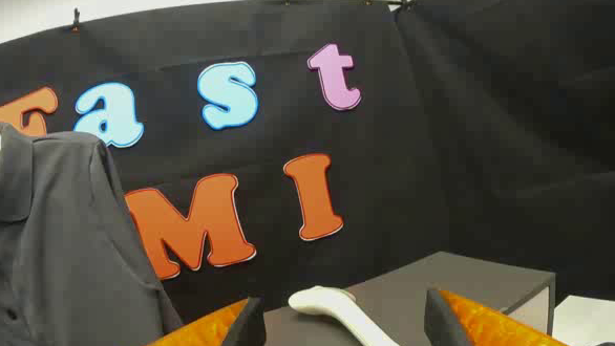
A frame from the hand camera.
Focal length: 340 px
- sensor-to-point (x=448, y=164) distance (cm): 143
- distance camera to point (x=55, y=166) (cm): 39
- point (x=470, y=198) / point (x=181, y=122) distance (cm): 120
